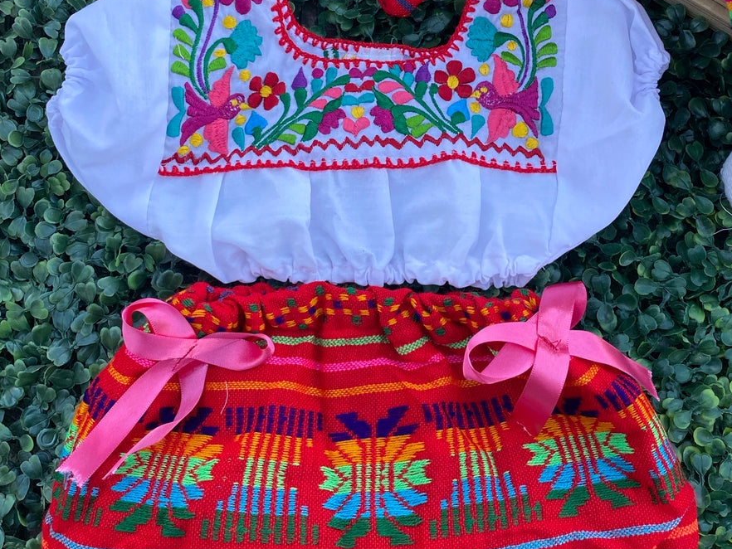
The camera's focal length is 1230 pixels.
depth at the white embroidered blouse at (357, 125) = 736 millimeters
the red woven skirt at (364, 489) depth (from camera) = 667 millimeters
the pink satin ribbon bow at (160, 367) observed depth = 675 millimeters
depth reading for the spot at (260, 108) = 741 millimeters
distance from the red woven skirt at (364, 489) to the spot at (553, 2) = 312 millimeters
